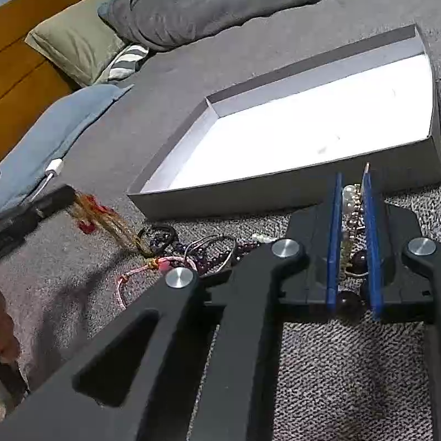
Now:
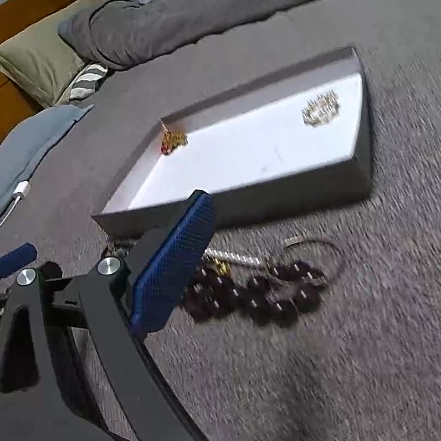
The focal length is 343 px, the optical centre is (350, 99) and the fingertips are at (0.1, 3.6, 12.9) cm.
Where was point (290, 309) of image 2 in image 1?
[355, 303]
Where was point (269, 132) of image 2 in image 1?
[326, 113]
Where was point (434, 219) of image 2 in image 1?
out of view
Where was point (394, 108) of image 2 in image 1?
out of view
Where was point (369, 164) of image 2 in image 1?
out of view
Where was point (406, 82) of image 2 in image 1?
out of view
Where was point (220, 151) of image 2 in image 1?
[272, 131]
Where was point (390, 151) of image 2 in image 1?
out of view
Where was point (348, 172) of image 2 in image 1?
[422, 155]
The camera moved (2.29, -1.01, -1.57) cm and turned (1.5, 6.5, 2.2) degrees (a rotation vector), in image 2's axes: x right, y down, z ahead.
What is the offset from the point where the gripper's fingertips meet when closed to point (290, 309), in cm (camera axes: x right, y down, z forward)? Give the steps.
Match in image 1: (355, 303)
Lens distortion: too large to triangulate
Depth by eye ≈ 15.4 cm
Right of the camera ≈ -3.2 cm
Down from the camera ≈ 11.1 cm
From the fingertips = (right, down, depth) − fingertips = (-3.2, 11.1, 15.4) − (0.1, 3.6, 12.9) = (-3.3, 7.5, 2.5) cm
Between the fingers? no
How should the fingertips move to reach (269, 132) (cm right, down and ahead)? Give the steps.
Match in image 1: (326, 113)
Lens distortion: too large to triangulate
Depth by eye ≈ 34.6 cm
Right of the camera ≈ -8.4 cm
Down from the camera ≈ 3.4 cm
From the fingertips = (right, down, depth) − fingertips = (-8.4, 3.4, 34.6) − (0.1, 3.6, 12.9) = (-8.5, -0.2, 21.7) cm
Between the fingers? no
